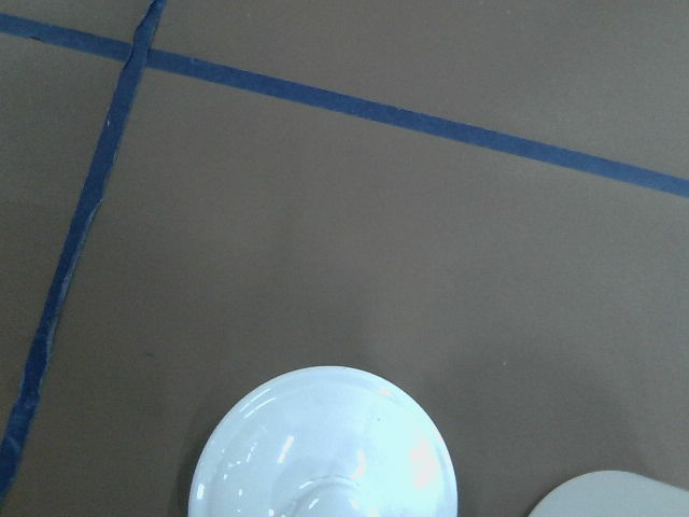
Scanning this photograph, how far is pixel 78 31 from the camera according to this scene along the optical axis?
240mm

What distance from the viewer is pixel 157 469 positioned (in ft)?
0.683

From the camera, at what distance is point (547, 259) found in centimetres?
24.3

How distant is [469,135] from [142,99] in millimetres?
160

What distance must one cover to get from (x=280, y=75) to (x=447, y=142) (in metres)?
0.089

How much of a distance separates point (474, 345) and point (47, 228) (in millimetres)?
200

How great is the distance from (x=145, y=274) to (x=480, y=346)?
6.12 inches

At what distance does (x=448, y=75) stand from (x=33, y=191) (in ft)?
0.674

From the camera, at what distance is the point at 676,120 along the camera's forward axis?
265 millimetres

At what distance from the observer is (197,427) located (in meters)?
0.213

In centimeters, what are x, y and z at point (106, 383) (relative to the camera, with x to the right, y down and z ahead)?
(-10.1, 5.3, 21.2)

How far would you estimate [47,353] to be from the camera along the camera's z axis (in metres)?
0.212

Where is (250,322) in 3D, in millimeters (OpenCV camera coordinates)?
(-42, 28, 223)

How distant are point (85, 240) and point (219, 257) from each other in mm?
59

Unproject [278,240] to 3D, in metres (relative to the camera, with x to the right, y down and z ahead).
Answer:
(-0.031, -0.009, 0.231)

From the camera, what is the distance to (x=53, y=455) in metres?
0.205

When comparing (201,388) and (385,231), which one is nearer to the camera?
(201,388)

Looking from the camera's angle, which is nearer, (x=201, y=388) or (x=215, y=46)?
(x=201, y=388)

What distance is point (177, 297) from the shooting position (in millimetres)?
221

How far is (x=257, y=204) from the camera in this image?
0.233m
